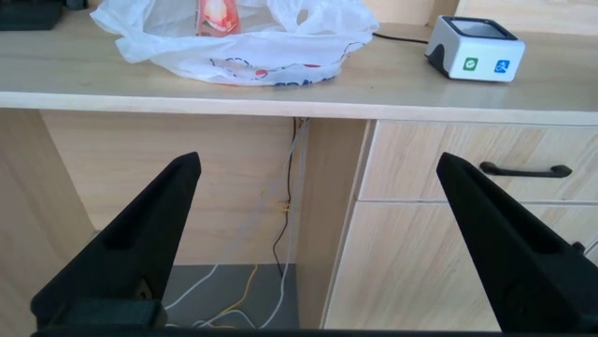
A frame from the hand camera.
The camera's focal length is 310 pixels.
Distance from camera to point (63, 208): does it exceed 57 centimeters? Yes.
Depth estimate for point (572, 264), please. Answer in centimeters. 7.7 centimeters.
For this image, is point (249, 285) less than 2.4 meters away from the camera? Yes.
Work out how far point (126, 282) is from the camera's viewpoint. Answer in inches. 2.9 inches.
